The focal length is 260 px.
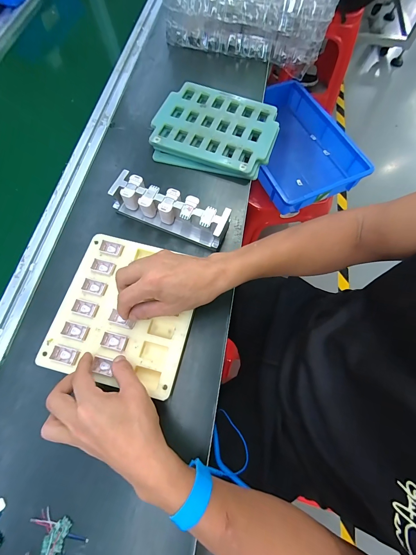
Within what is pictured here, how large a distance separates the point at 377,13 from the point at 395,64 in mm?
406

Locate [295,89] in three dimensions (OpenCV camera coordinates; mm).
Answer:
(285, -613, 843)

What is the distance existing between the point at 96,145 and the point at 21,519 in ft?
1.864

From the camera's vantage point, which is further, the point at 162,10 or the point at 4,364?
the point at 162,10

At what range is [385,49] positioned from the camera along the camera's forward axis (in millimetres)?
1743

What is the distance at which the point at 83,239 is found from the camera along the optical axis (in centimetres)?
41.9

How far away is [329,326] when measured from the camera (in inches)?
14.42

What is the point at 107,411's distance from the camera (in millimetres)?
256

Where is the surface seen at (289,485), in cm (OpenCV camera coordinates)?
(12.2, 31.4, 39.0)

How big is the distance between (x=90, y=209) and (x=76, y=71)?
2.556 ft

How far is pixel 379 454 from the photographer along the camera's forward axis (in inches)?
9.23

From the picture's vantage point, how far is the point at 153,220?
1.404ft

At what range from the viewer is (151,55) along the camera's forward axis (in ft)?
1.948

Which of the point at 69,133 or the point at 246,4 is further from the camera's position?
the point at 69,133

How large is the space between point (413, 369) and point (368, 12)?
8.813ft

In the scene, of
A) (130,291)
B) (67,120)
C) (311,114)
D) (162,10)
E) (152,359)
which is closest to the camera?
(130,291)

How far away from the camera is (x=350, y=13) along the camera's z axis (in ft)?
3.700

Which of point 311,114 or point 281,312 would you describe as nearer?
point 281,312

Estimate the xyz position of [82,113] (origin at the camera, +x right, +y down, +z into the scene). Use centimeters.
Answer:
(-46.0, -60.1, 95.1)

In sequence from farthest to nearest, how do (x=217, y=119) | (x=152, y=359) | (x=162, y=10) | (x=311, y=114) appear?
1. (x=311, y=114)
2. (x=162, y=10)
3. (x=217, y=119)
4. (x=152, y=359)

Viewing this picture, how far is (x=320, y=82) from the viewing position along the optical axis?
1515 mm

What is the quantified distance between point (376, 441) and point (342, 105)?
6.802 ft

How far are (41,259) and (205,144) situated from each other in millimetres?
354
